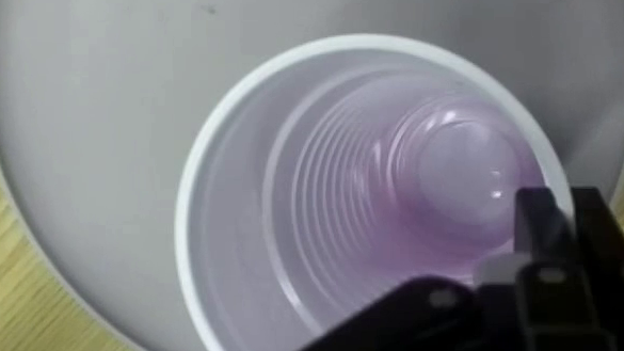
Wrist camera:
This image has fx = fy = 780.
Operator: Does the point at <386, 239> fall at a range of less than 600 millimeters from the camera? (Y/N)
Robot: Y
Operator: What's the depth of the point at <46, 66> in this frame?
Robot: 345 millimeters
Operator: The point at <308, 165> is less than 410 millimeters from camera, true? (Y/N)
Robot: Y
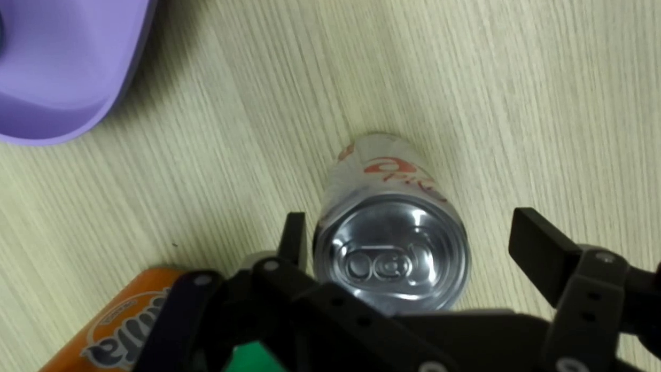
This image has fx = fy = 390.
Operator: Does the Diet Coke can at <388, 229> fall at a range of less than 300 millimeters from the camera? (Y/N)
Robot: Y
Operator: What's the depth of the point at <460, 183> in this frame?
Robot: 233 millimeters
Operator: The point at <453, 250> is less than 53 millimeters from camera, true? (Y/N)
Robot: N
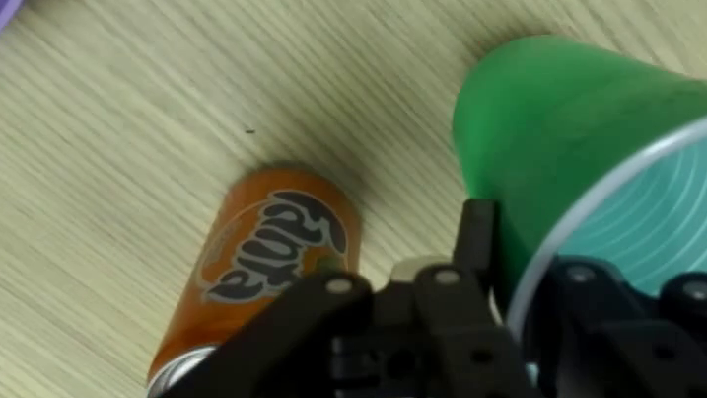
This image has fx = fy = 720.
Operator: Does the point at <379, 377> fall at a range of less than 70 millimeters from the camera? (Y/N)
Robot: N
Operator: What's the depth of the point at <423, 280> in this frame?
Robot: 127 millimeters
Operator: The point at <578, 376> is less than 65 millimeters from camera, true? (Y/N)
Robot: N
